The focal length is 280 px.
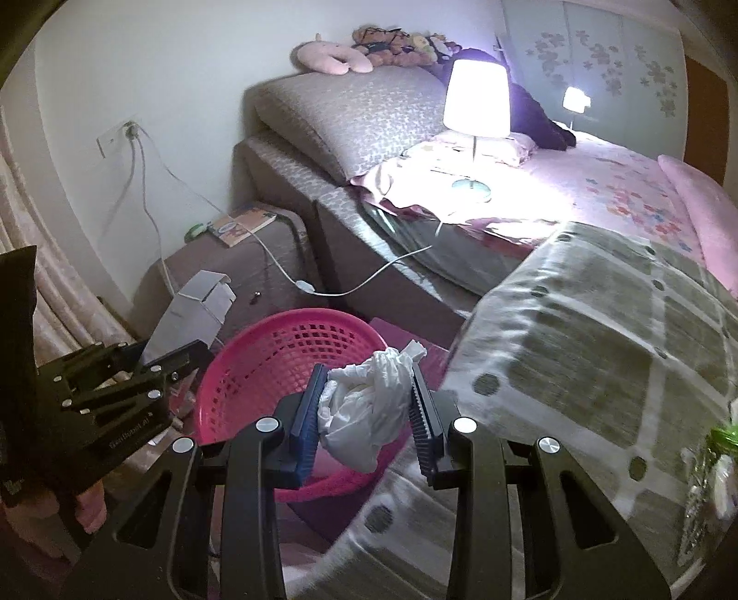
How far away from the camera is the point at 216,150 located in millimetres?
816

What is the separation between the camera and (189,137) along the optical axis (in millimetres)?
719

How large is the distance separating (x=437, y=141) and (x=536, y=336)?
1.003m

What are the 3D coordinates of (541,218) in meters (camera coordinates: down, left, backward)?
(-0.197, -0.402, -0.546)

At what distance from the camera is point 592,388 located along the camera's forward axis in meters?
0.133

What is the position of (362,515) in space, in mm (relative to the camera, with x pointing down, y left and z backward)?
(112, 3, -121)

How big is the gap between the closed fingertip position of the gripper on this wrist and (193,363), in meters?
0.117

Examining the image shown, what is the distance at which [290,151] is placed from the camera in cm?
83.2

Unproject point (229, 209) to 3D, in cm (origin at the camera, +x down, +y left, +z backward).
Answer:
(-36.3, 52.8, -96.3)

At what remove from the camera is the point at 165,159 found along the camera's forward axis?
0.693 meters

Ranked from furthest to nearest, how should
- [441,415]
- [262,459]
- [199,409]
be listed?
[199,409] > [441,415] > [262,459]

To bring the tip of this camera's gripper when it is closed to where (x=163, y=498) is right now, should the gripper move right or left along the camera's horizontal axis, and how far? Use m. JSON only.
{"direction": "left", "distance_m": 0.053}

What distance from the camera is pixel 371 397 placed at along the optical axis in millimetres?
107

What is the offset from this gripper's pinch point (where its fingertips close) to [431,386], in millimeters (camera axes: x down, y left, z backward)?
(87, -96, -279)

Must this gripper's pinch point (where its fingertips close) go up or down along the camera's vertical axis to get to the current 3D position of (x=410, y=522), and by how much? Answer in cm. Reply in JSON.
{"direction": "down", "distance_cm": 7.1}

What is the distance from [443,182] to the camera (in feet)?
2.396

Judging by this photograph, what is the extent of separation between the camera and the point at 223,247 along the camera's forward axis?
2.516 feet

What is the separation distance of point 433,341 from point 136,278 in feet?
3.376

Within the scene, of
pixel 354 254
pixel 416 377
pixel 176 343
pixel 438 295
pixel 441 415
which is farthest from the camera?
pixel 354 254

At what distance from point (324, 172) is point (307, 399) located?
859mm

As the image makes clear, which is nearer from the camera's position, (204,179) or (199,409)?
(199,409)

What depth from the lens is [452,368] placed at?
19.3cm

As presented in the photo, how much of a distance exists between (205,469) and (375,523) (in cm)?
9.7

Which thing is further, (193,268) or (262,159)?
(262,159)

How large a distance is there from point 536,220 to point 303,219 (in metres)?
0.671

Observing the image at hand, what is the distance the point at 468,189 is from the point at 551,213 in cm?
23.2

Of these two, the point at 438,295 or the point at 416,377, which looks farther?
the point at 438,295
